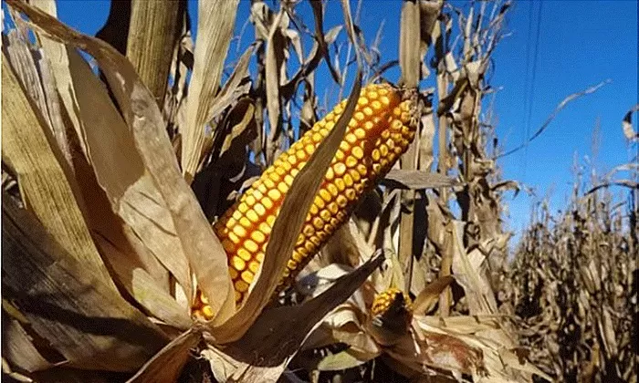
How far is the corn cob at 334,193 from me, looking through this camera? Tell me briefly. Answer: Looks like 649 millimeters.
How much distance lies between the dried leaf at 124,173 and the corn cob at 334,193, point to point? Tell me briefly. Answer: Approximately 123 millimeters.
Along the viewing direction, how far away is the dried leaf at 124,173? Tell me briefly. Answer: Its depth is about 613 millimeters.
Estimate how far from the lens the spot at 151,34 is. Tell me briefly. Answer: 628 millimeters.
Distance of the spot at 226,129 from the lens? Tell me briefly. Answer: Depth: 789 millimeters.
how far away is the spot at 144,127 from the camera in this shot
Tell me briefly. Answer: It's about 612 millimeters away.
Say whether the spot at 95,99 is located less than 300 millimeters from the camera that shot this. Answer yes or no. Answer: No
